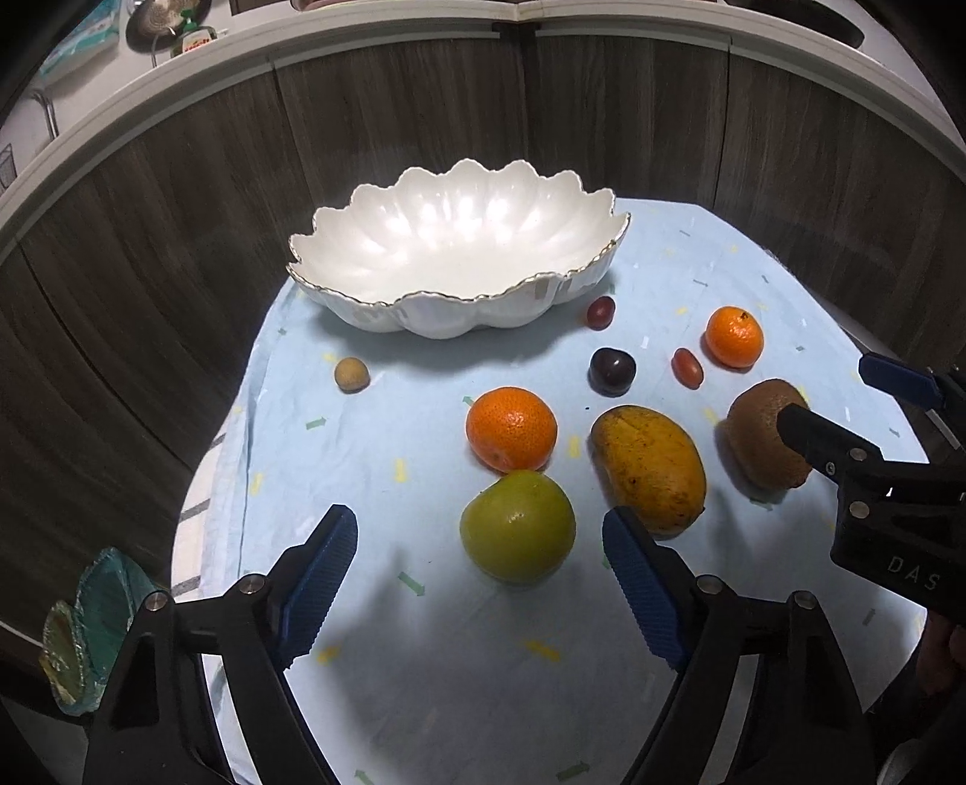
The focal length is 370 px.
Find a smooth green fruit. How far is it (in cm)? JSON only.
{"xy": [518, 529], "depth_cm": 13.1}
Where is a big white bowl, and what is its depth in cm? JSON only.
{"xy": [430, 255], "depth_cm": 35.1}
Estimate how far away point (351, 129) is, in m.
0.386
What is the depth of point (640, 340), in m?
0.250
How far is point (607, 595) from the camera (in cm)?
14.7
